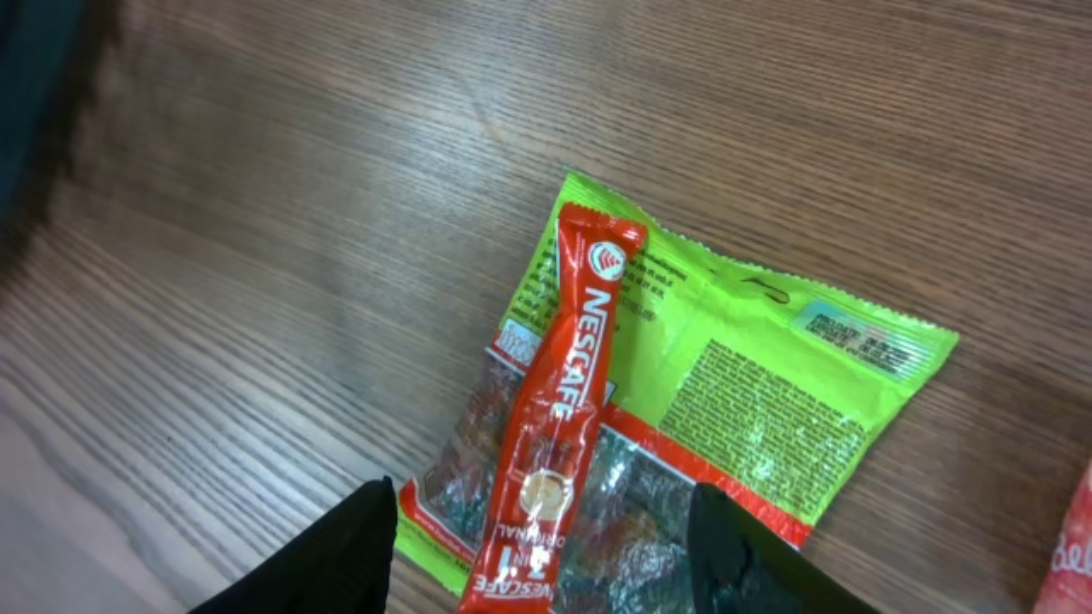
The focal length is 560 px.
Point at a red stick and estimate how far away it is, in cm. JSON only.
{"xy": [555, 410], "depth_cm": 18.7}
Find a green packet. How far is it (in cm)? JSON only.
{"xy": [770, 393], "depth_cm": 19.2}
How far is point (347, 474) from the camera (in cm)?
24.8
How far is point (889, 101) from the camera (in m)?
0.196
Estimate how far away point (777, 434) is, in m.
0.190
